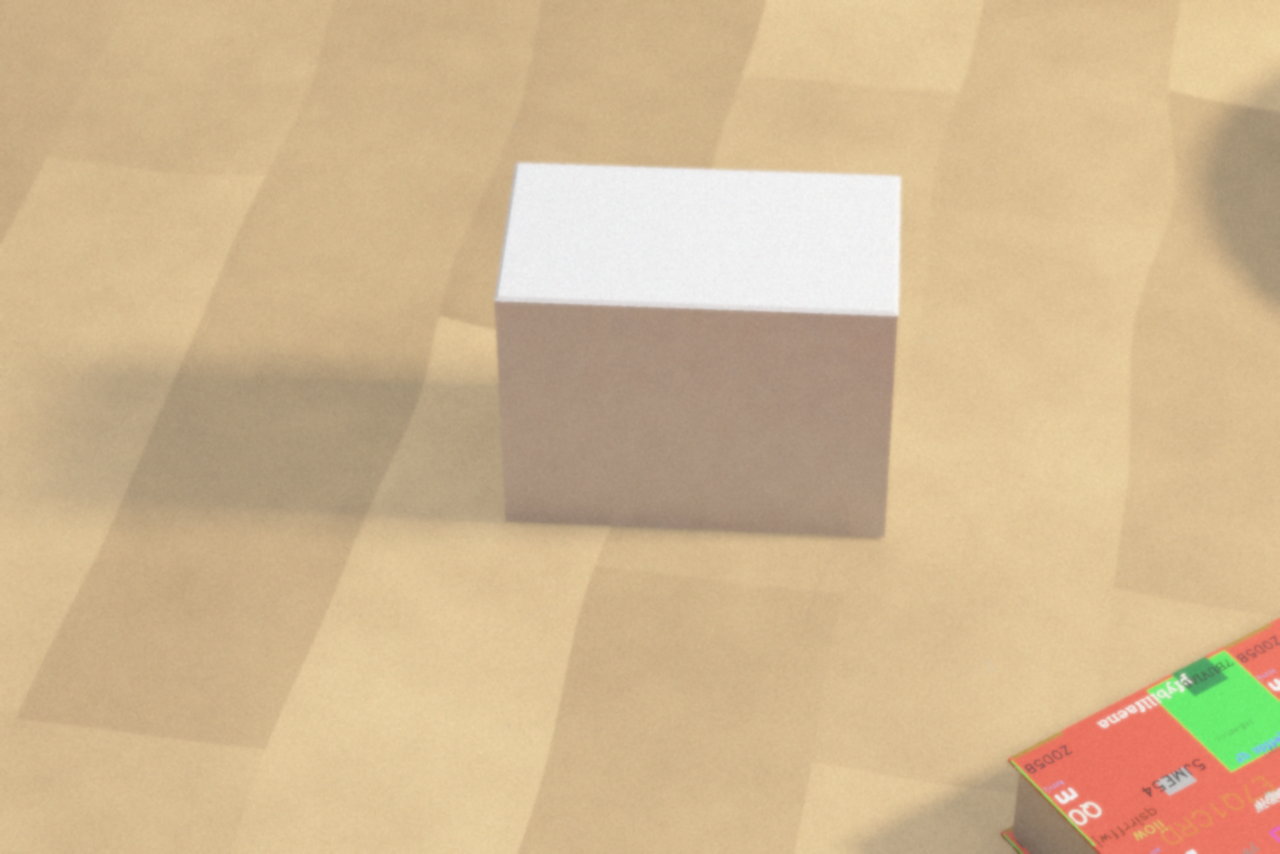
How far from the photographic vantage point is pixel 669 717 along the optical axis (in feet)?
2.277

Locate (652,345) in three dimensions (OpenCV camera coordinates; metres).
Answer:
(0.003, -0.017, 0.699)

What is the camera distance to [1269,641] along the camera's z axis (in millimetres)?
677

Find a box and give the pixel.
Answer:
(698, 348)

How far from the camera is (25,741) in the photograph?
691mm

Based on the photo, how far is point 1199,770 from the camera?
650 mm

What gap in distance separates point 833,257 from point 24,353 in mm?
207

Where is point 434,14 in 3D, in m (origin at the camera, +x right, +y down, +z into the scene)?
(-0.056, -0.112, 0.885)

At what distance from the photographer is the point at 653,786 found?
680 millimetres

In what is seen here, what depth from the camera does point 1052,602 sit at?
71.8cm

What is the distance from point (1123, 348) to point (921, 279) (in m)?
0.054

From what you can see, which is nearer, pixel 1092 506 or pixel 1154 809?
pixel 1154 809

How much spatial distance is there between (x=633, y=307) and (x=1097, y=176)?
0.608ft

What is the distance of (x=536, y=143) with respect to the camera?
0.842 meters

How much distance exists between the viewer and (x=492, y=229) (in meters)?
0.816

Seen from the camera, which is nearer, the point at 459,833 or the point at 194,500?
the point at 459,833

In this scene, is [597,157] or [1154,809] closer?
[1154,809]

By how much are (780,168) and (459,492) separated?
0.142m
